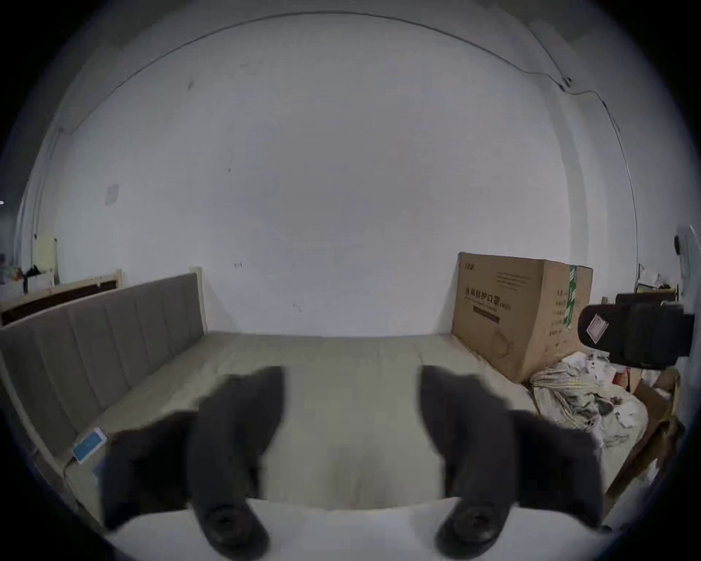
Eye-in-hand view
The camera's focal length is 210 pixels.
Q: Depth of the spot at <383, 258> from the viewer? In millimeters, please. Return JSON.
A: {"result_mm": 1067}
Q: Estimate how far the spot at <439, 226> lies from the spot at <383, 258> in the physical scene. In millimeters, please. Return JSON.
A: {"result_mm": 362}
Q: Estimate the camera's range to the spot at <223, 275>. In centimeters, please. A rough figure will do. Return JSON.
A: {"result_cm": 102}
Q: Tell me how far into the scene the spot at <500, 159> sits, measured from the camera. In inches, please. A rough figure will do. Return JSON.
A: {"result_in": 39}
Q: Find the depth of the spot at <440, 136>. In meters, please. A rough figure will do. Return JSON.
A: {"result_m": 0.96}
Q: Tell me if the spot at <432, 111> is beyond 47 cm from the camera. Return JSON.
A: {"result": true}
